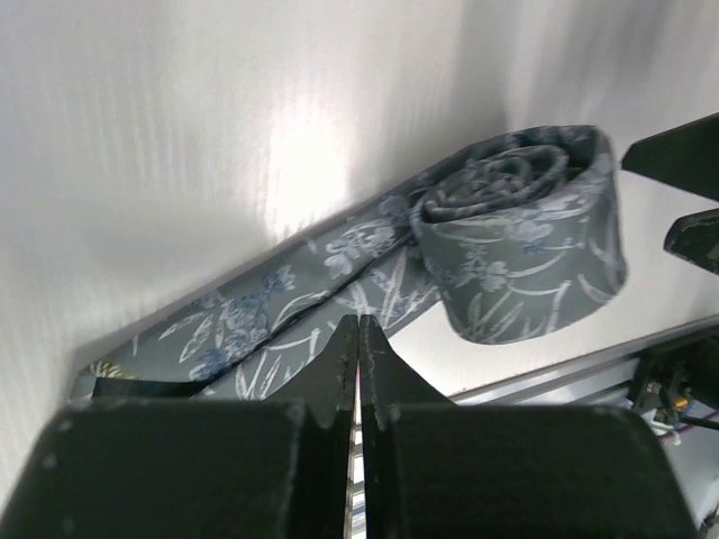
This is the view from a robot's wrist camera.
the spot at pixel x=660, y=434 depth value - 46 cm
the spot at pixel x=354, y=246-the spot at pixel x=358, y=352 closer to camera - The spot at pixel x=358, y=352
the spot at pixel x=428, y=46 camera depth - 18 cm
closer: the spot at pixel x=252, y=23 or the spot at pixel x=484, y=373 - The spot at pixel x=252, y=23
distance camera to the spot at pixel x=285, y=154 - 16 cm
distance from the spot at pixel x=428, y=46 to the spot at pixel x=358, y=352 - 13 cm
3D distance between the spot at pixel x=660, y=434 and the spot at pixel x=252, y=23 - 55 cm
